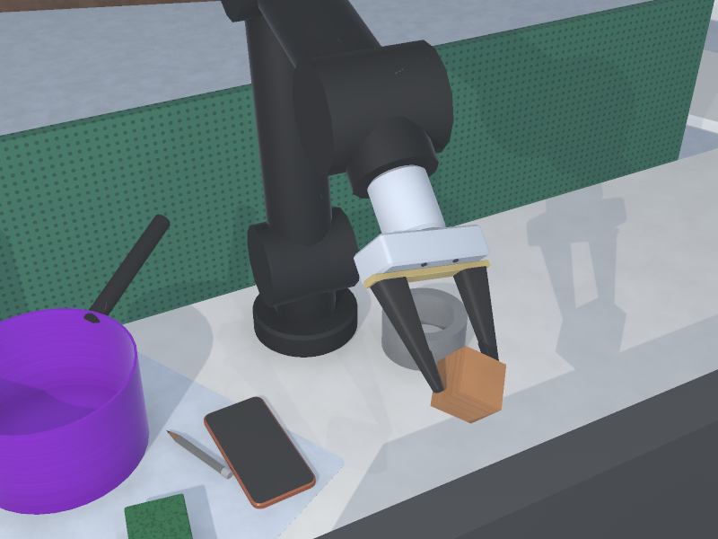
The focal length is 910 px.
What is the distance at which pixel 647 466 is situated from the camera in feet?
1.03

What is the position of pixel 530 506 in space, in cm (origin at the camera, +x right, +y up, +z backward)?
(5.5, -7.6, -29.2)

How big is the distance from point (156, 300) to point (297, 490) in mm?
609

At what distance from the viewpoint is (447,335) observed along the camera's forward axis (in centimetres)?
109.2

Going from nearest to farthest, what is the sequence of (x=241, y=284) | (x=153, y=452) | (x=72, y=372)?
1. (x=153, y=452)
2. (x=72, y=372)
3. (x=241, y=284)

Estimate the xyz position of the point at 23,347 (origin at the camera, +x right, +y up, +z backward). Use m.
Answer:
(-0.382, -0.089, -1.038)

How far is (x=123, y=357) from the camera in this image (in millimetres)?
1031

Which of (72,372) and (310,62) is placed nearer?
(310,62)

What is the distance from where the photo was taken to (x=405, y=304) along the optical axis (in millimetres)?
725

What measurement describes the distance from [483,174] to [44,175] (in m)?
0.78

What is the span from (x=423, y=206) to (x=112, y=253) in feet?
2.51

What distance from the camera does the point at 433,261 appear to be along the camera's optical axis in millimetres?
743

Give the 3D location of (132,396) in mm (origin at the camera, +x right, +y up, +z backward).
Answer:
(-235, -132, -944)

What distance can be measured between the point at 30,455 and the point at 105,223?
0.54 m

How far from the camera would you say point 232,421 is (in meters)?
1.03

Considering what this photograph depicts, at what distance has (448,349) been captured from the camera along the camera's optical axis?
1.10 m

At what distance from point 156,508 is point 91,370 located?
237mm

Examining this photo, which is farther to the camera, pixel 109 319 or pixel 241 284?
pixel 241 284

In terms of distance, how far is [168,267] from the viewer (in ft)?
4.75

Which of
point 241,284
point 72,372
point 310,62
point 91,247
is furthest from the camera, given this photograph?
point 241,284

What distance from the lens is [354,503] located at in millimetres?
946

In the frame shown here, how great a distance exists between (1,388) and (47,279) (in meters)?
0.34
